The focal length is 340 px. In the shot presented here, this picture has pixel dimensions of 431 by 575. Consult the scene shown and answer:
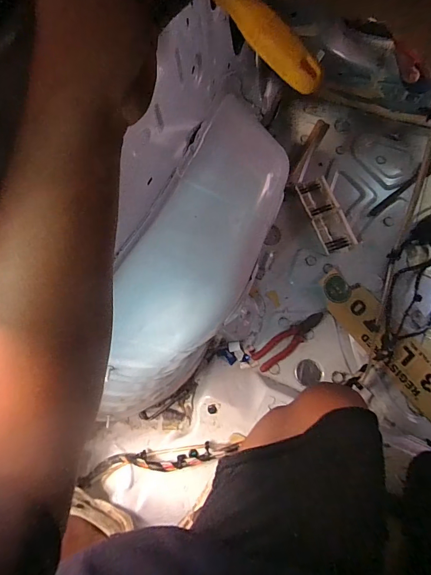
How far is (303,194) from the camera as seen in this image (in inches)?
35.67

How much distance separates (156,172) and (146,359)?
0.980ft

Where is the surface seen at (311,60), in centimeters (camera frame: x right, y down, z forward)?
(5.9, -14.0, 19.3)

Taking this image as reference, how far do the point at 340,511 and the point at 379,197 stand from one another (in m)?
0.75

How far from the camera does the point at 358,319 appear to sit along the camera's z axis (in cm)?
84.7

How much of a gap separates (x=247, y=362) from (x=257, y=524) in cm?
42.2

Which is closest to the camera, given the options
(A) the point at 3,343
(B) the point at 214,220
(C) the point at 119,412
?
(A) the point at 3,343

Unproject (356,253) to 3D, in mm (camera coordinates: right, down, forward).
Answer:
(359, -91, 872)

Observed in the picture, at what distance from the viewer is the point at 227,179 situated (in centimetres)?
52.8

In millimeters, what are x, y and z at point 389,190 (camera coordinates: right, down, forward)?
(475, -268, 910)

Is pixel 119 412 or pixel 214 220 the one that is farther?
pixel 119 412

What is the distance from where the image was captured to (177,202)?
481 millimetres

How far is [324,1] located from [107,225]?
2.783 ft

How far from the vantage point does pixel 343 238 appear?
2.896ft

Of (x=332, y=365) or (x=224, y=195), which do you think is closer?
(x=224, y=195)

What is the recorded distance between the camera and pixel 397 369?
83.1 centimetres

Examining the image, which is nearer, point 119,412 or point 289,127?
point 119,412

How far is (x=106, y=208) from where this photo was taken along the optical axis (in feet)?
0.72

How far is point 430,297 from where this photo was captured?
86.6 centimetres

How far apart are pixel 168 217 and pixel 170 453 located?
571 millimetres

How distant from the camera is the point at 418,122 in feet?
2.82

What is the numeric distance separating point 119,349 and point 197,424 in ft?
1.15

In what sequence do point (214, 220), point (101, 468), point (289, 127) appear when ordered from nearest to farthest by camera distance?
1. point (214, 220)
2. point (101, 468)
3. point (289, 127)
